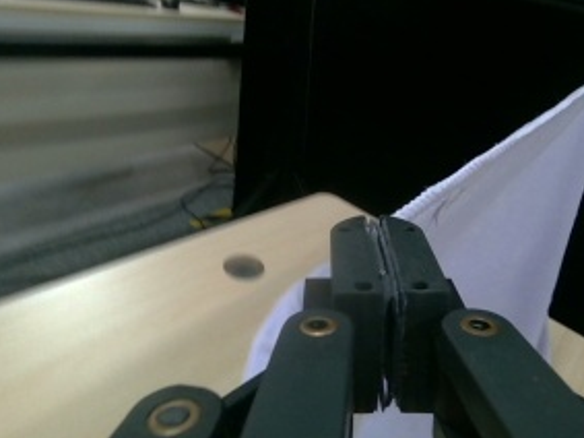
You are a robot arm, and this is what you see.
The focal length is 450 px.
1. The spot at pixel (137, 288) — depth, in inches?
Roughly 19.4 inches.
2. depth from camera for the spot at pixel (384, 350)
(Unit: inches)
3.2 inches from the camera.
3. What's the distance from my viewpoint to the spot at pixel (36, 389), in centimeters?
The spot at pixel (36, 389) sits about 37.2 centimeters away.
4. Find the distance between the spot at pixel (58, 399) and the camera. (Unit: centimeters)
Looks like 36.7 centimeters.
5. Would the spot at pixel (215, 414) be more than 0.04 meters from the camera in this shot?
Yes.
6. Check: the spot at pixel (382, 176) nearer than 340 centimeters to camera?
Yes.
